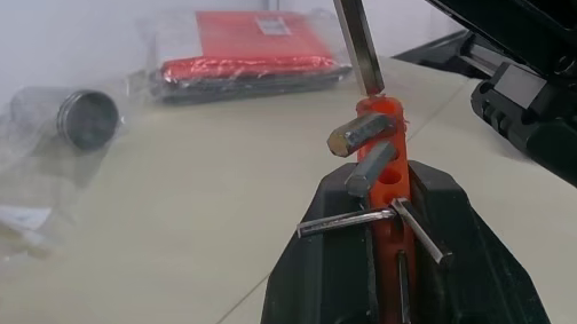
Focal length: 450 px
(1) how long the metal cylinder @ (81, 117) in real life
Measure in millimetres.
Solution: 104 mm
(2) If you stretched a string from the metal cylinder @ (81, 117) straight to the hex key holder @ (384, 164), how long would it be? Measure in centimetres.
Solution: 41.3 cm
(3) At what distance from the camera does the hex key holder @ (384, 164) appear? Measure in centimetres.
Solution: 7.9 cm
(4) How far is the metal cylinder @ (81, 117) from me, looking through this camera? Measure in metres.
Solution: 0.412 m
